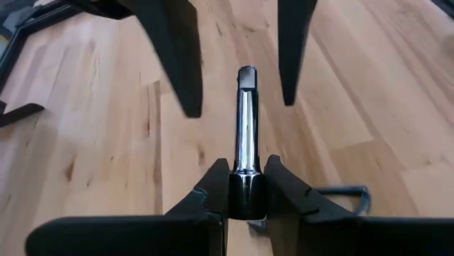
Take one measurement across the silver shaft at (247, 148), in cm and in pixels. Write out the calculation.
True span ≈ 7.1 cm
Edges: (247, 66), (247, 220)
Apparent span = 220 - 66 = 154 px
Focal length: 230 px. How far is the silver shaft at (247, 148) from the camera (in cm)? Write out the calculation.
Depth = focal length · true span / apparent span = 230 · 7.1 / 154 = 10.6 cm
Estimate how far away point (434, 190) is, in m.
0.183
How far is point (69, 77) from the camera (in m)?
0.419
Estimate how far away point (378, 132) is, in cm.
21.7
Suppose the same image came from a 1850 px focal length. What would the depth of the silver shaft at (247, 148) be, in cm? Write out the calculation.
Depth = focal length · true span / apparent span = 1850 · 7.1 / 154 = 85.3 cm
